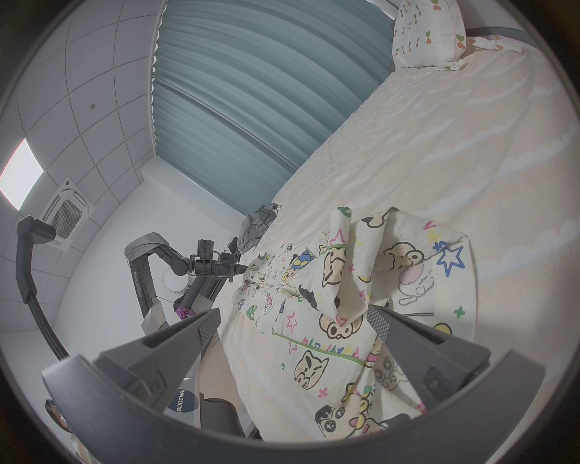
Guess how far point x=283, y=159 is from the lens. About 171.7cm from the camera.
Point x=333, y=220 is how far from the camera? 14.9cm from the camera.
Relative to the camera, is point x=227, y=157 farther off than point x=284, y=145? yes
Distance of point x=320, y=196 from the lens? Point x=320, y=196 sits about 43.7cm away.
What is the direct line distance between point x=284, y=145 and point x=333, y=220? Approximately 172.2cm.
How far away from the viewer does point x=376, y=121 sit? Around 38.5cm.
